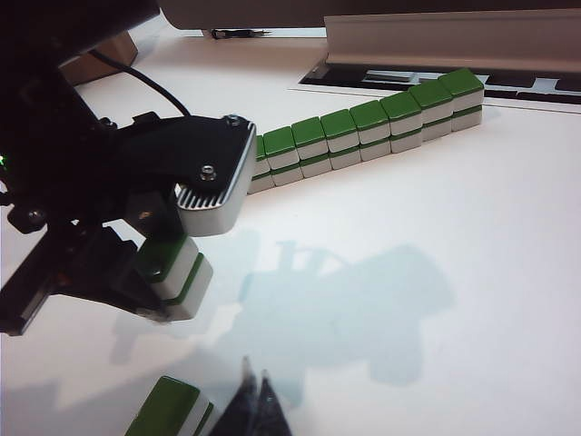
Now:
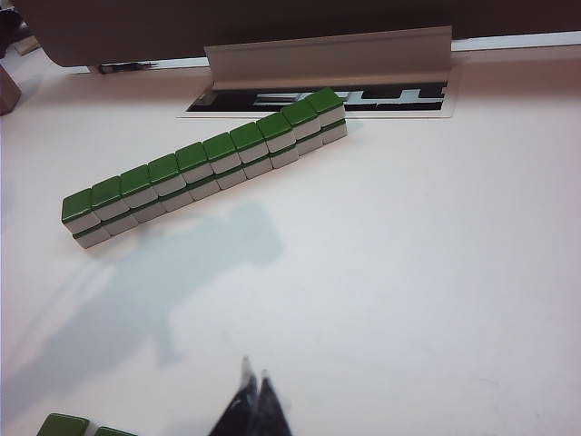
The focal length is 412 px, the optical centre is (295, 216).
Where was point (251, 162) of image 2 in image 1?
[369, 143]
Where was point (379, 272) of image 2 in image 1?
[516, 285]
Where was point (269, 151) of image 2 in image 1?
[391, 133]
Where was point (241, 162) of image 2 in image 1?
[359, 142]
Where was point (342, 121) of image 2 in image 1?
[478, 107]
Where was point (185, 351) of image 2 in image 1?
[291, 334]
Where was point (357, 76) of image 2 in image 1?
[489, 58]
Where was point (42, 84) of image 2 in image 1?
[157, 45]
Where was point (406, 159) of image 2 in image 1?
[554, 158]
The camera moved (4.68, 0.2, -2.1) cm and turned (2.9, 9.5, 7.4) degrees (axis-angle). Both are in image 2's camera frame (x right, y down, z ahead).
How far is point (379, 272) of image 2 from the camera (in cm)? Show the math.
Match in image 1: (516, 285)
Lens distortion: small
Corrected for the turn = (516, 285) rotated by (-2.9, -9.5, -7.4) degrees = (444, 278)
Disparity in x = 444 - 379 = 65 px
Pixels from centre = 444 - 295 = 149 px
Depth = (focal length * move right - pixels from centre * move ahead) / disparity = (412 * 4.68 - 149 * (-2.1)) / 65 = (1928.16 - (-312.9)) / 65 = 2241.06 / 65 = 34.5 cm
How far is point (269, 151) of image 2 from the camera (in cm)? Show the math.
Match in image 1: (391, 133)
Lens distortion: small
Corrected for the turn = (391, 133) rotated by (-2.9, -9.5, -7.4) degrees = (311, 149)
Disparity in x = 311 - 269 = 42 px
Pixels from centre = 311 - 295 = 16 px
Depth = (focal length * move right - pixels from centre * move ahead) / disparity = (412 * 4.68 - 16 * (-2.1)) / 42 = (1928.16 - (-33.6)) / 42 = 1961.76 / 42 = 46.7 cm
